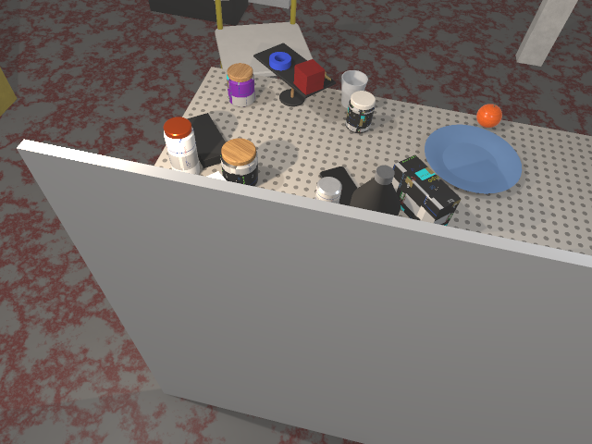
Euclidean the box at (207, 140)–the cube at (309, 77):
30 cm
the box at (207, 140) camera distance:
116 cm
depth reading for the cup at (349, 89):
125 cm
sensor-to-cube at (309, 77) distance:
114 cm
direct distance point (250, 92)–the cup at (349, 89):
28 cm
